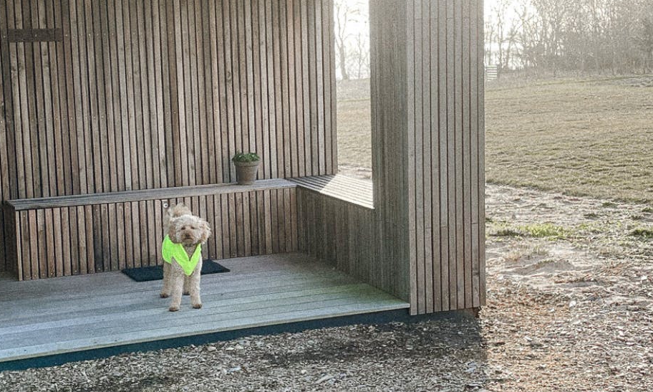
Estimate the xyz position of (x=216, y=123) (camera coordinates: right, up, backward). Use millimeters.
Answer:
(-868, 571, -7638)

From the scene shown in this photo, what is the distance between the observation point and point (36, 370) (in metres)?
5.03

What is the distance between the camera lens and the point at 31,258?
6656mm

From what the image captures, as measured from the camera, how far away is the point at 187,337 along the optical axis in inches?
212

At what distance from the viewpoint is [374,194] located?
20.0 ft

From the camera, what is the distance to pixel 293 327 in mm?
5684

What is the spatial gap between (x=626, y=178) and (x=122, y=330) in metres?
8.05

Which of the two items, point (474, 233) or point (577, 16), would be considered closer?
point (474, 233)

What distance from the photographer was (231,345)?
5415 mm

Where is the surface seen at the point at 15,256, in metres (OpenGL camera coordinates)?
(-2.18, -0.43, -6.65)

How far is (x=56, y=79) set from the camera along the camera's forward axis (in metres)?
7.03

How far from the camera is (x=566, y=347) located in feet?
17.8

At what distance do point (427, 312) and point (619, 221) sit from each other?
408cm

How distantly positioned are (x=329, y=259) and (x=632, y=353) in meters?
2.37

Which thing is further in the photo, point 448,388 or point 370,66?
point 370,66

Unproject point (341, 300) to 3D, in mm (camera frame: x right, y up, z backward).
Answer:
(91, -638, -5971)

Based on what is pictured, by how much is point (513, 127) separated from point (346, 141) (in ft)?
9.52

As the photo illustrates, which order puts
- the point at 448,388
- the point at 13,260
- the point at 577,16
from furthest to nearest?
1. the point at 577,16
2. the point at 13,260
3. the point at 448,388

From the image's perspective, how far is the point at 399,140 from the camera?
568 centimetres

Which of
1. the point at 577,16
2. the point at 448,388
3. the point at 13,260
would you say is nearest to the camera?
the point at 448,388

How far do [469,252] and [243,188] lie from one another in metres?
2.08

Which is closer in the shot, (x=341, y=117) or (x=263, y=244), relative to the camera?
(x=263, y=244)

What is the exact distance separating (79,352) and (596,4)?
900 inches
